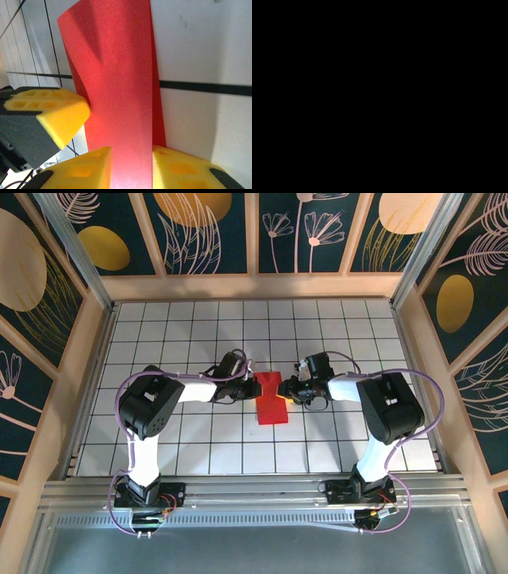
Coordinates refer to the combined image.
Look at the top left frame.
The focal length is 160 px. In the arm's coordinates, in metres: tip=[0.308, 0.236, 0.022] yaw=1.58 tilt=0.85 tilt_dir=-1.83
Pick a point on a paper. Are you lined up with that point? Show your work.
Paper: pixel (118, 79)
Going straight down, the gripper lands at: (141, 146)
Error right in the picture ≈ -0.018 m
Error up in the picture ≈ 0.042 m
Picture right, in the arm's axes = (cos(yaw), sin(yaw)) = (cos(1.58), sin(1.58)) = (-0.009, 1.000)
Picture up, in the arm's axes = (-sin(yaw), cos(yaw)) = (-1.000, -0.009)
Move = error right * picture right + error up * picture up = -0.018 * (-0.009, 1.000) + 0.042 * (-1.000, -0.009) = (-0.042, -0.018) m
New position = tip + move = (0.308, 0.236) + (-0.042, -0.018) = (0.266, 0.218) m
Length of the move = sqrt((-0.042)^2 + (-0.018)^2) = 0.046 m
Lined up (within 0.02 m)? 0.046 >= 0.02, so no
